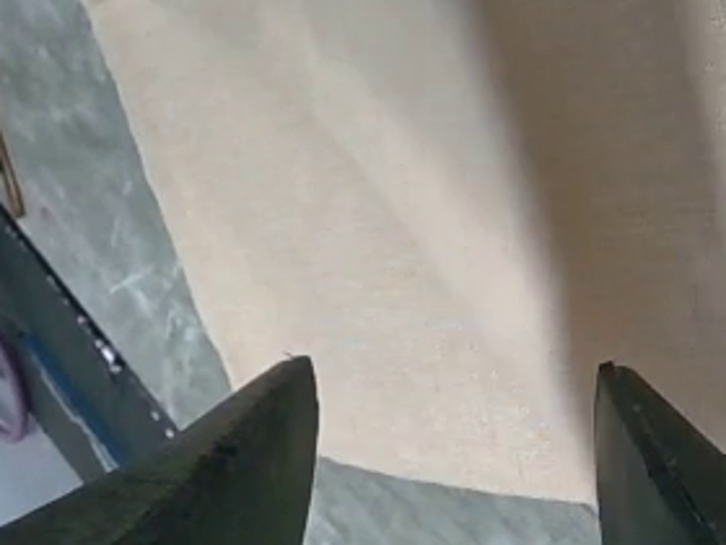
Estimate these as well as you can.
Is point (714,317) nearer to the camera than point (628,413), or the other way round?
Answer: Point (628,413).
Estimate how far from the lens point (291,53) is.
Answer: 0.271 metres.
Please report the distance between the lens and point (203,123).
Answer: 0.325 metres.
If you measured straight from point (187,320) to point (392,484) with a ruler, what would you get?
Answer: 0.115 metres.
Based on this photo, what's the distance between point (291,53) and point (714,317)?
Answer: 0.133 metres.
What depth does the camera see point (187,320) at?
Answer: 0.395 metres.
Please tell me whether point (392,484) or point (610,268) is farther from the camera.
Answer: Point (392,484).
